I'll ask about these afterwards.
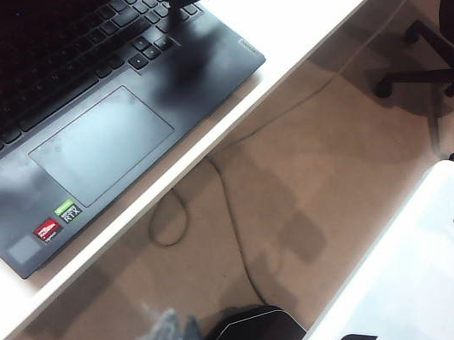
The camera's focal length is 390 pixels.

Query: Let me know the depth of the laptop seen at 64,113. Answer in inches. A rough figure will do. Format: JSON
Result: {"estimate_in": 15}
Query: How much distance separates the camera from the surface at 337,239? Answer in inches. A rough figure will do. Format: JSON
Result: {"estimate_in": 49}
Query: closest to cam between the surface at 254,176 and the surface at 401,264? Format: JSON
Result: {"estimate": "surface at 401,264"}
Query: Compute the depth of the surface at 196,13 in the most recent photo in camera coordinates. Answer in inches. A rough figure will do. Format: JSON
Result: {"estimate_in": 19}
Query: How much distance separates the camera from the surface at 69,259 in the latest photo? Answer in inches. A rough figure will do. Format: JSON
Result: {"estimate_in": 13}
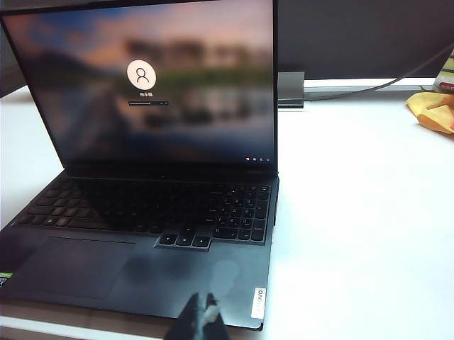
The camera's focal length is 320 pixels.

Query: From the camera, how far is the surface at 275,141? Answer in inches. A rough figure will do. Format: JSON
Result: {"estimate_in": 18}
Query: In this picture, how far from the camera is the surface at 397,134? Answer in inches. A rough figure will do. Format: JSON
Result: {"estimate_in": 23}
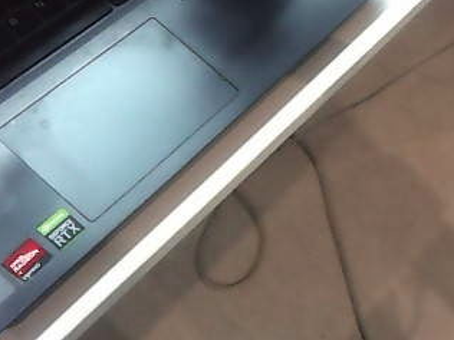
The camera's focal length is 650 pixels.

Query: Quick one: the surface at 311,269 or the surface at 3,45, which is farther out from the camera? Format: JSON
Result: {"estimate": "surface at 311,269"}
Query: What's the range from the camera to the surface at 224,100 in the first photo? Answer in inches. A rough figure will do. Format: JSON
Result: {"estimate_in": 17}
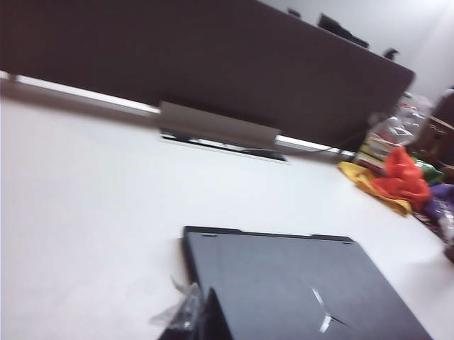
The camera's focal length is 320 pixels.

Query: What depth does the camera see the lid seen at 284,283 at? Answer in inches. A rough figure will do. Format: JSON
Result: {"estimate_in": 19}
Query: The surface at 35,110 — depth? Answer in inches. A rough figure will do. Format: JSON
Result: {"estimate_in": 25}
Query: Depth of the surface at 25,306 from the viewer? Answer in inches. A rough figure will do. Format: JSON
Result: {"estimate_in": 13}
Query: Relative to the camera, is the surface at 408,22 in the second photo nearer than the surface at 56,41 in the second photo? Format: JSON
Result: {"estimate": false}
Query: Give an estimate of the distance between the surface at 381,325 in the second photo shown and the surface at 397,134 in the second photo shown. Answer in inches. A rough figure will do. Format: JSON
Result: {"estimate_in": 16}
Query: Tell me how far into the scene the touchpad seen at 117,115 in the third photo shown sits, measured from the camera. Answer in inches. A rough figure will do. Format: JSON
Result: {"estimate_in": 16}
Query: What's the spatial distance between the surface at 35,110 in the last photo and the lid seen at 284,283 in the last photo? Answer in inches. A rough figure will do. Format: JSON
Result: {"estimate_in": 23}
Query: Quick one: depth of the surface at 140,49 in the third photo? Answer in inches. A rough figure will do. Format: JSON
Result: {"estimate_in": 16}
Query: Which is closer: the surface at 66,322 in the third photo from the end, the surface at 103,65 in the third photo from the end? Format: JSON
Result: {"estimate": "surface at 66,322 in the third photo from the end"}
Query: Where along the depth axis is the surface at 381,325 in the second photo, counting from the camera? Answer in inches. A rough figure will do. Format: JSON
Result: {"estimate_in": 12}
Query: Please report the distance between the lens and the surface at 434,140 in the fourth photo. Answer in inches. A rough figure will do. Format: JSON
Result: {"estimate_in": 42}
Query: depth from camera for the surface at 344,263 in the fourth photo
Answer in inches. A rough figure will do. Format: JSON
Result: {"estimate_in": 23}
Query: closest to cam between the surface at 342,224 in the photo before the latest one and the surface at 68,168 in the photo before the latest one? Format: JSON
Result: {"estimate": "surface at 68,168 in the photo before the latest one"}
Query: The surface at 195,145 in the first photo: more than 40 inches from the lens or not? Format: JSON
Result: {"estimate": false}
